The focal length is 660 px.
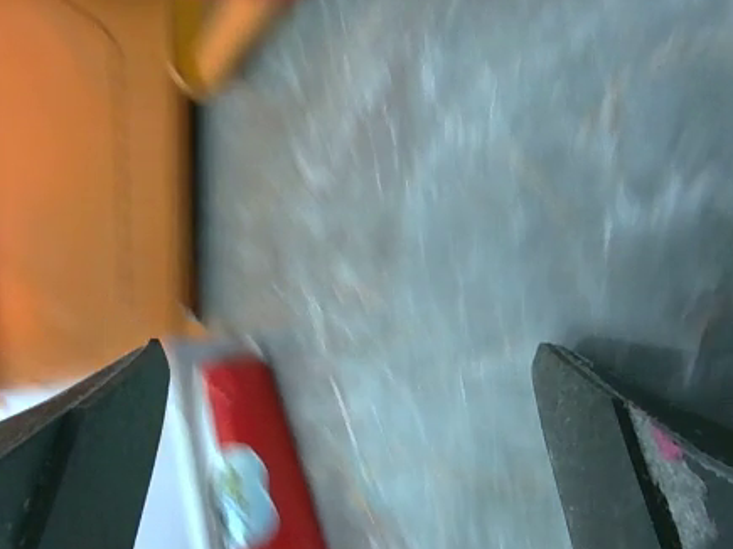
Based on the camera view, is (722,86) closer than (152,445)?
Yes

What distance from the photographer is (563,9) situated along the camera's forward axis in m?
0.142

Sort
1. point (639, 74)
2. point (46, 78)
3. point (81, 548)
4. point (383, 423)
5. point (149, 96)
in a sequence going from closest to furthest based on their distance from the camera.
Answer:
1. point (81, 548)
2. point (639, 74)
3. point (383, 423)
4. point (46, 78)
5. point (149, 96)

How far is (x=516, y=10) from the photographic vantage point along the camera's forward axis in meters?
0.157

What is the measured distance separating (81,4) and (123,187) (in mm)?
128

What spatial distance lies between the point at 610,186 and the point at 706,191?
0.88 inches

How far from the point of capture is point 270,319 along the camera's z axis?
14.46 inches

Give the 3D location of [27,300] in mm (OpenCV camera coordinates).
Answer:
(-247, 19, 475)

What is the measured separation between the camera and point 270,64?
339mm

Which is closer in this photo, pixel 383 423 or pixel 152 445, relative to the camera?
pixel 152 445

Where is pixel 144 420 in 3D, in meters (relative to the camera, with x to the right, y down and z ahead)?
(-0.045, 0.029, 0.132)

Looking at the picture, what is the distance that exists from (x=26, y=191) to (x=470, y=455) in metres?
0.389

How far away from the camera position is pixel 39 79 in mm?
436

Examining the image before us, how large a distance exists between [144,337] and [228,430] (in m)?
0.228

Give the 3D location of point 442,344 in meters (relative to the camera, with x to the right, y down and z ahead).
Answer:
(0.023, 0.021, 0.198)

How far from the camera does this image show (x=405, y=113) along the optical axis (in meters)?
0.211

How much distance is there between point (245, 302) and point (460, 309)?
0.248m

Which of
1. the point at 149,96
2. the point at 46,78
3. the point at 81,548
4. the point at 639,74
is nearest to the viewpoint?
the point at 81,548

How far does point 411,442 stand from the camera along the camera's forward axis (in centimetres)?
22.0

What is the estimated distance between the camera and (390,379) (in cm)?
23.3

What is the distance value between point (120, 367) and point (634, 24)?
11.9 centimetres

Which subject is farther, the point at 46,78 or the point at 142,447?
the point at 46,78

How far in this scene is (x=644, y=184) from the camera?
0.413 feet
